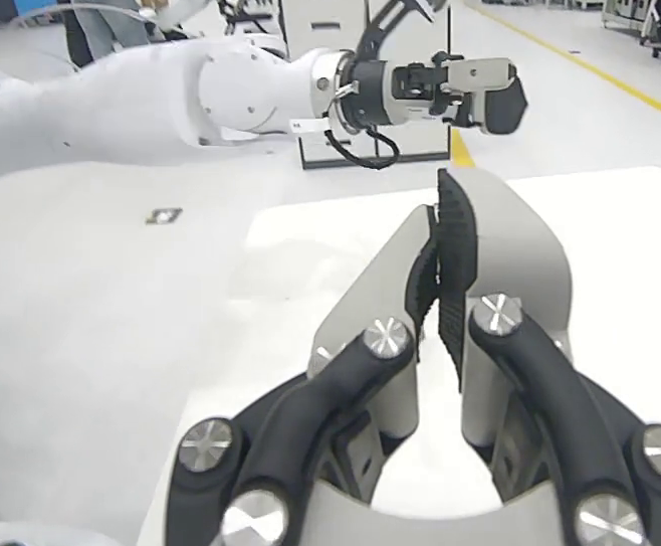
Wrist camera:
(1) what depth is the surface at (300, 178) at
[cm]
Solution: Approx. 261.7 centimeters.
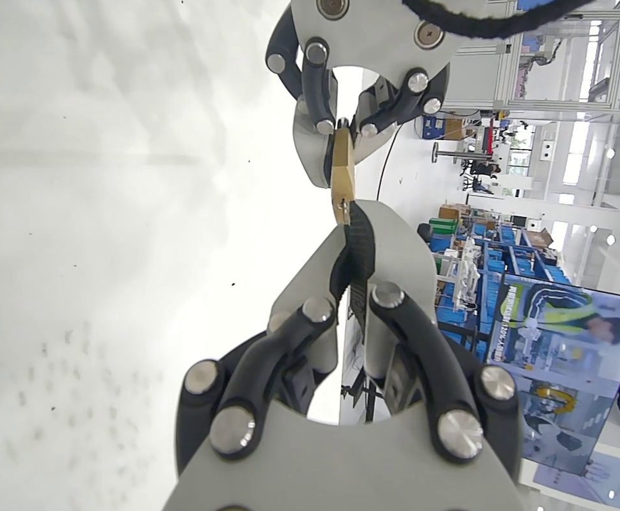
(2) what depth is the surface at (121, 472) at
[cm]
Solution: Approx. 22.5 centimeters.
